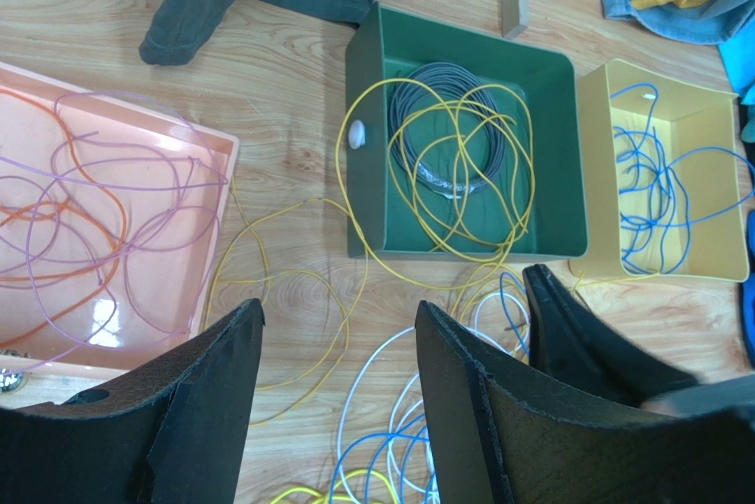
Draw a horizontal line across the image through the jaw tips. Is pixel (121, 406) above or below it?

below

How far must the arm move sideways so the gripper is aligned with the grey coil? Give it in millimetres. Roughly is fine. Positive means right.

91

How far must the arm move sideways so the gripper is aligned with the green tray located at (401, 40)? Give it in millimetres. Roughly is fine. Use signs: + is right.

48

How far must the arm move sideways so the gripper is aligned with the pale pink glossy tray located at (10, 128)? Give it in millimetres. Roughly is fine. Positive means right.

-215

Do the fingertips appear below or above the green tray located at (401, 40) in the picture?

below

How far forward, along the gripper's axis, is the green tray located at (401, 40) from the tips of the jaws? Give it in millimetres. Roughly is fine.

296

